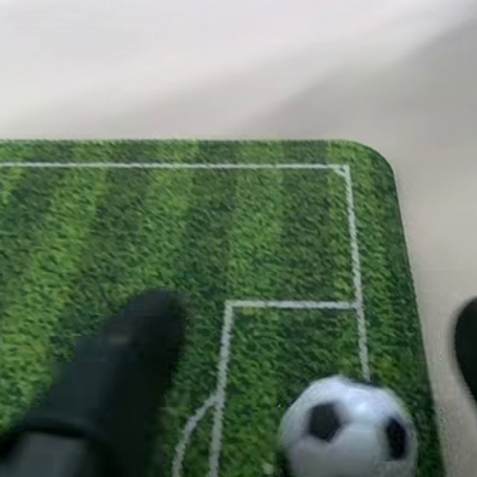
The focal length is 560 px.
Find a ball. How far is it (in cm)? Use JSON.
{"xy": [346, 446], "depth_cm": 9.4}
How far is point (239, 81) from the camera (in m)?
0.213
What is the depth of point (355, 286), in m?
0.144
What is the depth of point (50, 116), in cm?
20.4
